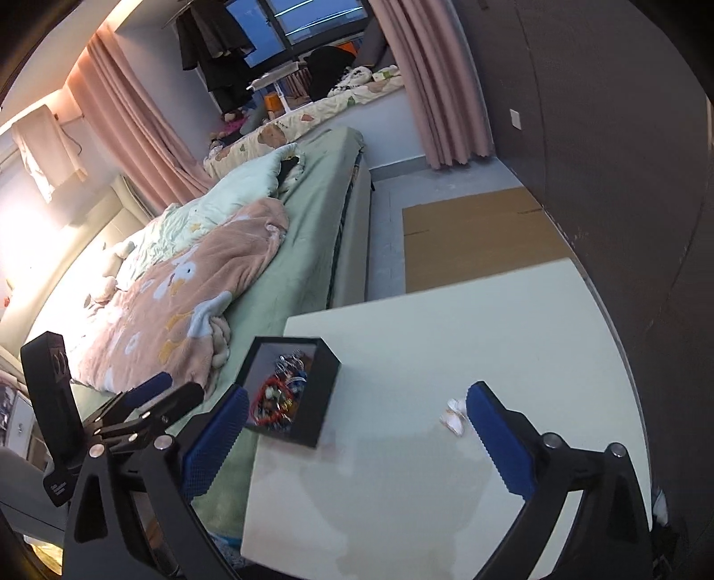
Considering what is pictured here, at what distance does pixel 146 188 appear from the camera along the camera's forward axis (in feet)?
5.466

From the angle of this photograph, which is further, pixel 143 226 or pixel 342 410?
pixel 143 226

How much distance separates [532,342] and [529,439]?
0.246 meters

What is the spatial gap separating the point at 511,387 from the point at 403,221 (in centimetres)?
118.3

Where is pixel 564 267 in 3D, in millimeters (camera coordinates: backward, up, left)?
(-296, 52, -285)

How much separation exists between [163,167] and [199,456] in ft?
7.632

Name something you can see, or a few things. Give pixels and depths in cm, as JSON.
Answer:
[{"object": "table", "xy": [446, 321], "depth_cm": 32.9}]

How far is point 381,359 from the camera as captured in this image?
1.089 ft

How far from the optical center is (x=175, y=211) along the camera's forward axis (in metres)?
1.193

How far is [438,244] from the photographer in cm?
110.4

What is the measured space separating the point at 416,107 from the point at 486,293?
1379mm

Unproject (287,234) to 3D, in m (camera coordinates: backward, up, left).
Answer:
(-0.660, 0.180, 0.173)

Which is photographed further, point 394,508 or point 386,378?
point 386,378

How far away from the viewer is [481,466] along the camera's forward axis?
0.683ft

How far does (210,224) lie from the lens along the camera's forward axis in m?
0.842

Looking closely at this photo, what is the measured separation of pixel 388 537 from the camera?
19.1 cm

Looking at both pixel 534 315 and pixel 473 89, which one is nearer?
pixel 534 315

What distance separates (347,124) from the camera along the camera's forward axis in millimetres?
1437
